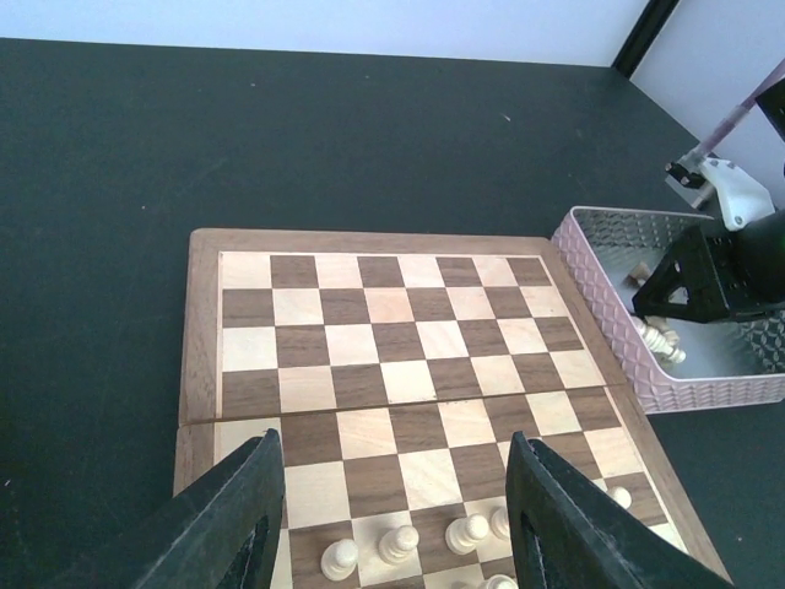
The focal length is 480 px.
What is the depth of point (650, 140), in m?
0.641
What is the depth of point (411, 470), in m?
0.259
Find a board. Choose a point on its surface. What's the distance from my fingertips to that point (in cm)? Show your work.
Where the fingertips would meet: at (397, 464), depth ~ 9.6 cm
Board: at (396, 365), depth ~ 29.8 cm
Ahead = object depth - fingertip depth = 29.8 - 9.6 = 20.2 cm
Right of the fingertips ~ 0.1 cm
Down from the fingertips ~ 0.8 cm
Distance = sqrt(ahead**2 + right**2 + down**2) = sqrt(20.2**2 + 0.1**2 + 0.8**2) = 20.2 cm
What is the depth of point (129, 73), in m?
0.466
